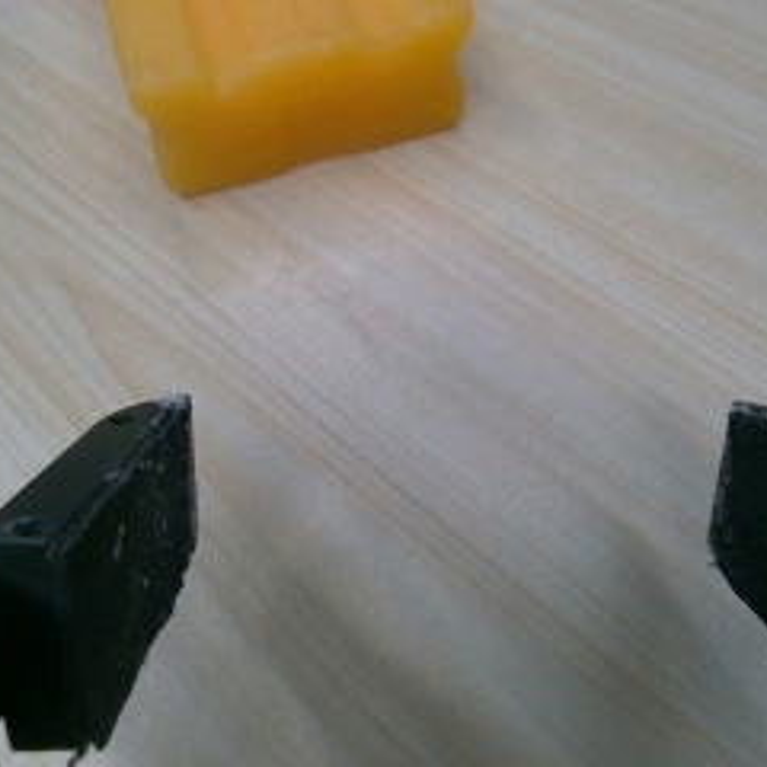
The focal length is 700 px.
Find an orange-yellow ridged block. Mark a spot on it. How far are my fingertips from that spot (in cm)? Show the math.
Where the fingertips would meet: pixel (440, 423), depth ~ 11.2 cm
Orange-yellow ridged block: pixel (276, 84), depth ~ 13.5 cm
Ahead = object depth - fingertip depth = 13.5 - 11.2 = 2.3 cm
Right of the fingertips ~ -3.0 cm
Down from the fingertips ~ -6.5 cm
Distance = sqrt(ahead**2 + right**2 + down**2) = sqrt(2.3**2 + (-3.0)**2 + (-6.5)**2) = 7.5 cm
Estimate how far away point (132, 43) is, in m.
0.13
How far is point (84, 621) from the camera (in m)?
0.06
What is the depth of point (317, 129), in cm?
14.8
